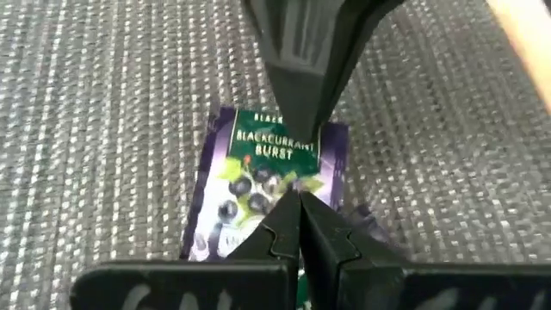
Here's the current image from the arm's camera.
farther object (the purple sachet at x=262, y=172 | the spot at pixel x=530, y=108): spot at pixel x=530, y=108
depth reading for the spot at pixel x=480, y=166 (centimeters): 13.5
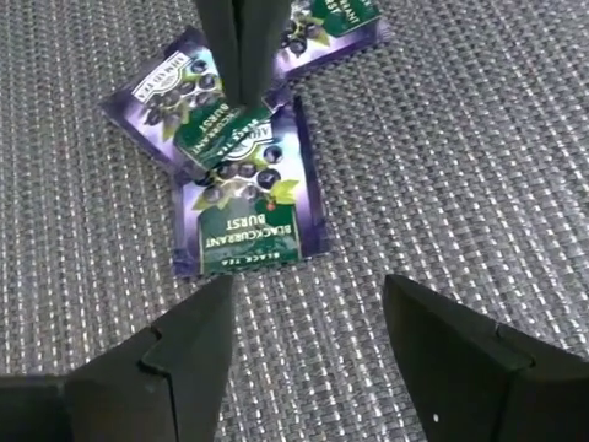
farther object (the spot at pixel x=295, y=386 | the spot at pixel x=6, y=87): spot at pixel x=6, y=87
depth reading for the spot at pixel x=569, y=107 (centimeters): 17.9
